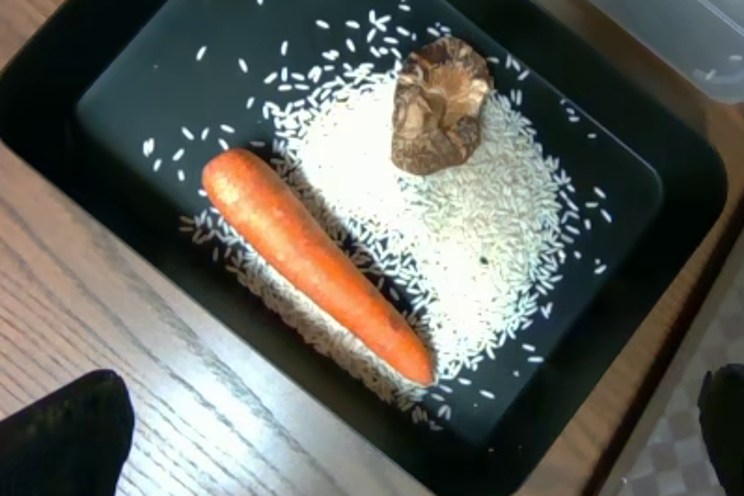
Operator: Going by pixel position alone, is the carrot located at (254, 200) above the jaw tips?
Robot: yes
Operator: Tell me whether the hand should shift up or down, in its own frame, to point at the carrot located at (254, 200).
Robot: down
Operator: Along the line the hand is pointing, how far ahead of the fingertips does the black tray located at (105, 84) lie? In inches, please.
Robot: 8.1
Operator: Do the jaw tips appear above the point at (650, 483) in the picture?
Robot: yes
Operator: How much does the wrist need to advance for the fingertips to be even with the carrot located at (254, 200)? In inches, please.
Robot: 6.0
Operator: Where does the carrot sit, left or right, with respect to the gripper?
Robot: left
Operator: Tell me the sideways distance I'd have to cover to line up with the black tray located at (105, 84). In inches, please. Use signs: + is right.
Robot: -5.8
